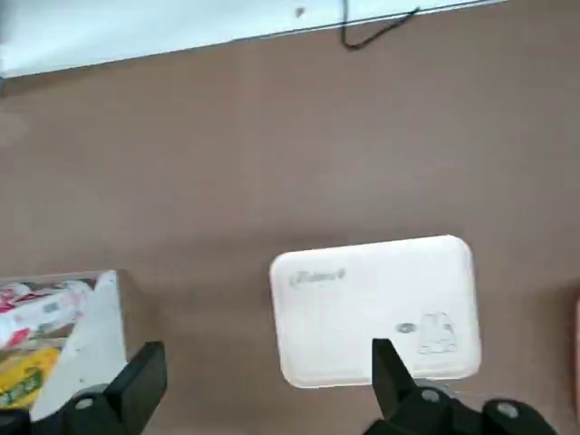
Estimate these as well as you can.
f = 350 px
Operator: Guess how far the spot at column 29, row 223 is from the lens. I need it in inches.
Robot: 24 in.
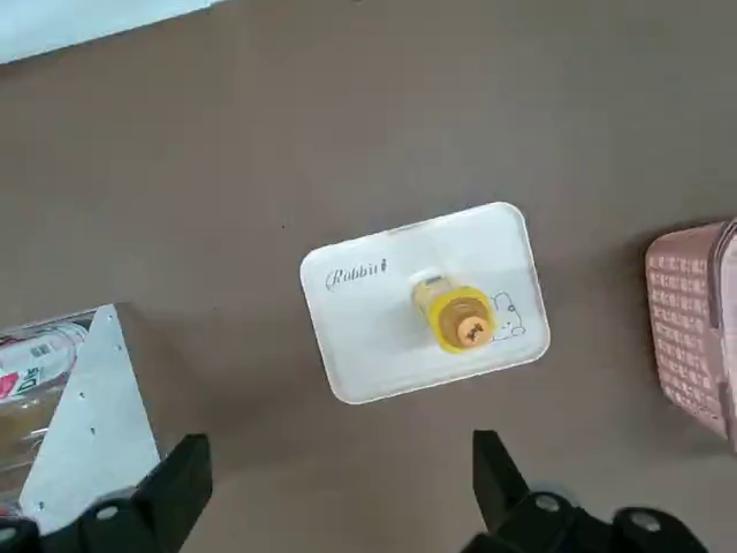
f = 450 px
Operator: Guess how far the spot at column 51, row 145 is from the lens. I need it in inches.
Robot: 24 in.
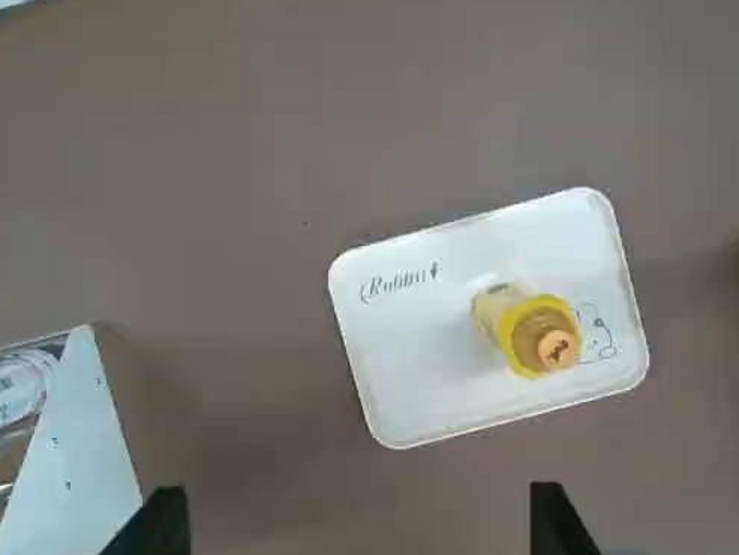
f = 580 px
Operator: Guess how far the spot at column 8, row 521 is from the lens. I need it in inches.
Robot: 18 in.
